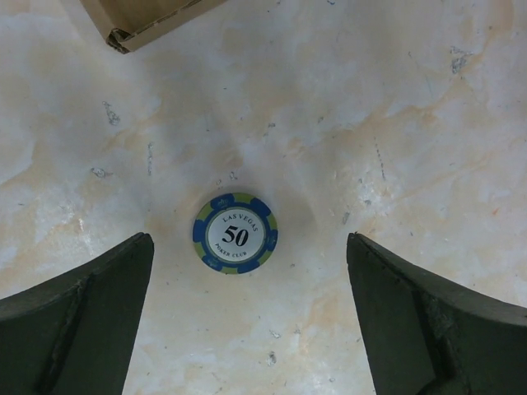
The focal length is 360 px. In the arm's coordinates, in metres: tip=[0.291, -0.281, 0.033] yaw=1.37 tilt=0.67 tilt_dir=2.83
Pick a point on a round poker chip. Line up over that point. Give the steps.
Round poker chip: at (234, 230)
Going straight down, the gripper lands at: (245, 230)
Gap right in the picture ≈ -0.005 m
Gap up in the picture ≈ 0.000 m
Picture right, in the arm's axes = (cos(yaw), sin(yaw)) = (cos(1.37), sin(1.37)) = (0.199, 0.980)
Picture up, in the arm's axes = (-sin(yaw), cos(yaw)) = (-0.980, 0.199)
Move = gap right × picture right + gap up × picture up = -0.005 × (0.199, 0.980) + 0.000 × (-0.980, 0.199) = (-0.001, -0.005) m
Target = tip + move = (0.291, -0.281) + (-0.001, -0.005) = (0.290, -0.286) m
Length of the move = √((-0.001)² + (-0.005)²) = 0.005 m
Lined up before moving (within 0.02 m)? 0.005 < 0.02, so yes
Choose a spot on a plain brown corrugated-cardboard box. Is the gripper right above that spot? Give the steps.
Plain brown corrugated-cardboard box: at (132, 20)
Going straight down, the gripper lands at: (245, 230)
Gap right in the picture ≈ -0.043 m
Gap up in the picture ≈ 0.088 m
Picture right, in the arm's axes = (cos(yaw), sin(yaw)) = (cos(1.37), sin(1.37)) = (0.199, 0.980)
Picture up, in the arm's axes = (-sin(yaw), cos(yaw)) = (-0.980, 0.199)
Move = gap right × picture right + gap up × picture up = -0.043 × (0.199, 0.980) + 0.088 × (-0.980, 0.199) = (-0.095, -0.025) m
Target = tip + move = (0.291, -0.281) + (-0.095, -0.025) = (0.196, -0.306) m
Length of the move = √((-0.095)² + (-0.025)²) = 0.098 m
Lined up (within 0.02 m)? 0.098 ≥ 0.02, so no
